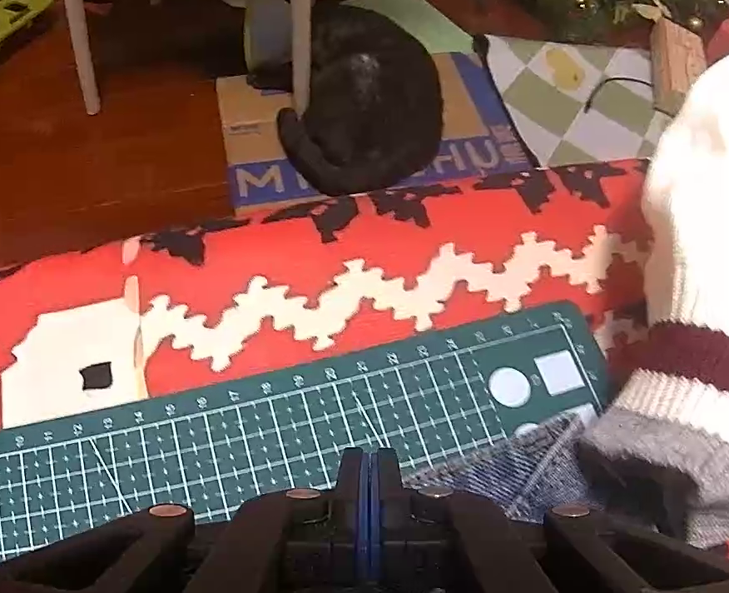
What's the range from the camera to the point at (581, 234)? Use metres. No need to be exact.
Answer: 0.23 m.
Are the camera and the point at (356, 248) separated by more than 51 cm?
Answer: No.
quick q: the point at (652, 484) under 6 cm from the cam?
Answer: No.
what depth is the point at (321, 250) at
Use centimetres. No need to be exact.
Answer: 21 cm.
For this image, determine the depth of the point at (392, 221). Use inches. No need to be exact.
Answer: 9 in.
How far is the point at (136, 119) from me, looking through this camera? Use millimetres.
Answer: 923 mm.
